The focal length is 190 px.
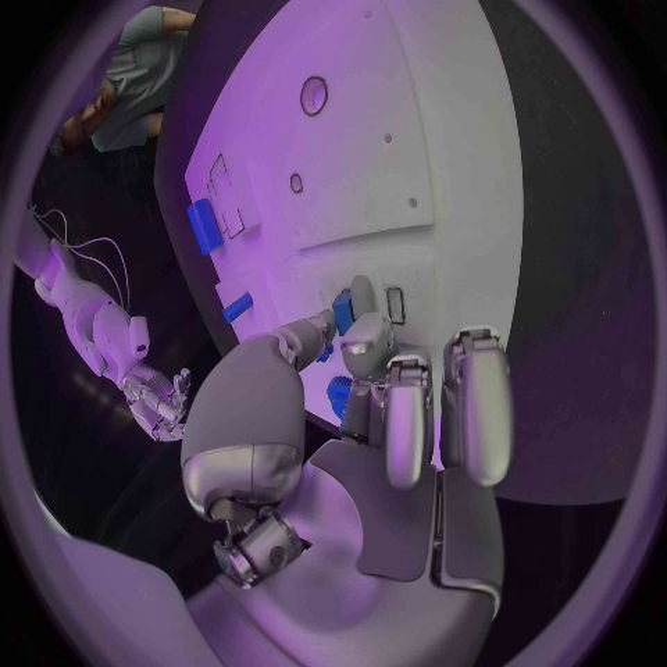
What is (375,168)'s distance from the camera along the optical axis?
0.09 meters

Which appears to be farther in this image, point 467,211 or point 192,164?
point 192,164

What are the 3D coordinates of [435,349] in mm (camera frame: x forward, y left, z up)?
(131, -76, -8)

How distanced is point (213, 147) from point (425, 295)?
0.26 metres

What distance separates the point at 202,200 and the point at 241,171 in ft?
0.30

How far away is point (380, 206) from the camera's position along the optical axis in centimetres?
10.1

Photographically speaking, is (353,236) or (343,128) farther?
(353,236)

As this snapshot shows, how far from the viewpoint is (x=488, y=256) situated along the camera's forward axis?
8.4 centimetres

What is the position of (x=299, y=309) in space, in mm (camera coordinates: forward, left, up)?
(192, 36, 22)

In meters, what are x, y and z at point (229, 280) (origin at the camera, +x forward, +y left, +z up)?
(0.247, 0.150, 0.065)

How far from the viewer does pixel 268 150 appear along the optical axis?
0.12 meters

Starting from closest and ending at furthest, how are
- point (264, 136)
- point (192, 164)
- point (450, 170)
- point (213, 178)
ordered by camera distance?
1. point (450, 170)
2. point (264, 136)
3. point (213, 178)
4. point (192, 164)

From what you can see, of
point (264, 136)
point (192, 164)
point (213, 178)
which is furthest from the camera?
point (192, 164)

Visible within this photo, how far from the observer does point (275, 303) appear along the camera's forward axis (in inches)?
8.37

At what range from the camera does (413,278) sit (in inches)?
4.44

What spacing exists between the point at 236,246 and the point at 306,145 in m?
0.15

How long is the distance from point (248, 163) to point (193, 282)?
345mm

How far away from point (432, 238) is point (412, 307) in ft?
0.13

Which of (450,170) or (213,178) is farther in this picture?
(213,178)

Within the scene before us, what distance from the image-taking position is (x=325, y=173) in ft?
0.35

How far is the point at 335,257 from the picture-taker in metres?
0.14

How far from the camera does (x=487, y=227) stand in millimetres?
77

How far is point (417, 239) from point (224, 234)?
0.748ft
